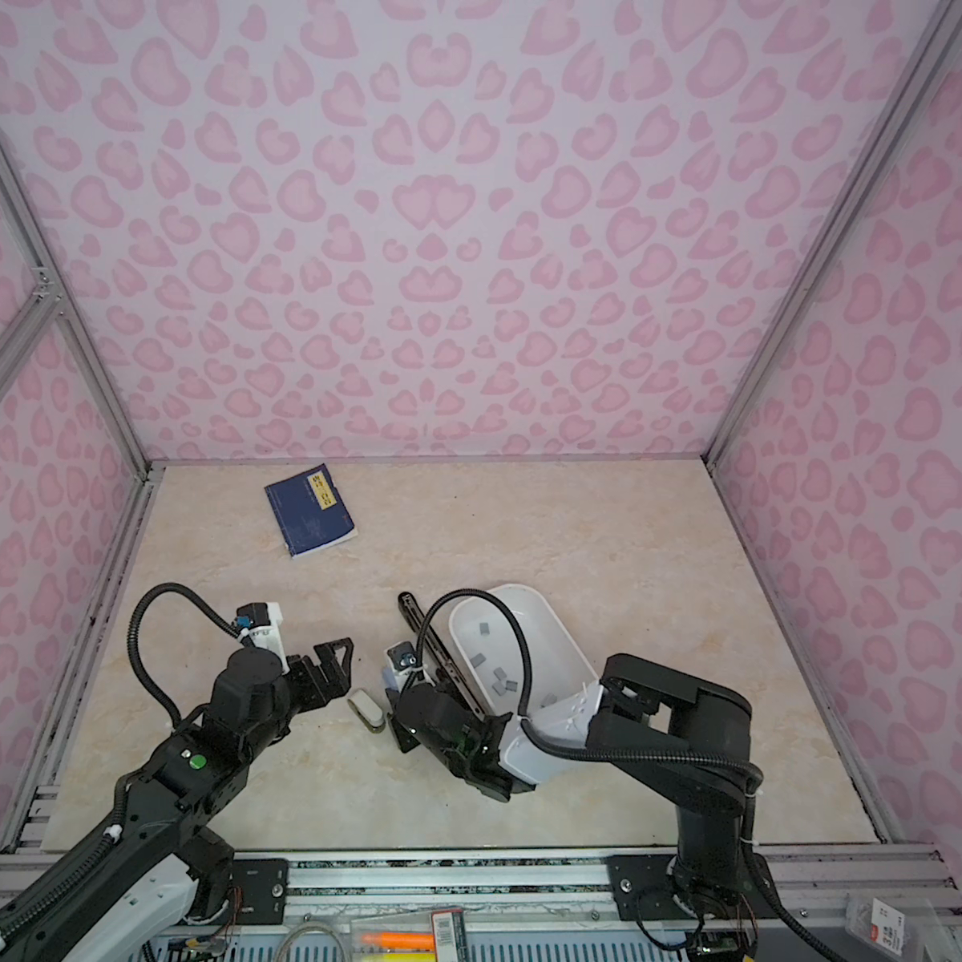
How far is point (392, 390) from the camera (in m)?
1.15
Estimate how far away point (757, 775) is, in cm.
47.8
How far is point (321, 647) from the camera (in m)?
0.72
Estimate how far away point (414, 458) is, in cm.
125.8
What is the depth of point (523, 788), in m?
0.67
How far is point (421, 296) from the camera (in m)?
1.00
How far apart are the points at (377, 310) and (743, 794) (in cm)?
84.5
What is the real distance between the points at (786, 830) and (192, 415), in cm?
117.5
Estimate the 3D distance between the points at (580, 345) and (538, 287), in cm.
14.4
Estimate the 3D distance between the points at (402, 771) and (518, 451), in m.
0.69
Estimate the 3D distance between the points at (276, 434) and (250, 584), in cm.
33.1
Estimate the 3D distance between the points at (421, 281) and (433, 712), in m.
0.68
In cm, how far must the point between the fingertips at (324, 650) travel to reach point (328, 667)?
10.1
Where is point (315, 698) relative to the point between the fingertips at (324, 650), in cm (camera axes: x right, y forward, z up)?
0.2, -10.3, -3.4
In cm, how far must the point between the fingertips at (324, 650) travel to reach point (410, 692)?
14.5
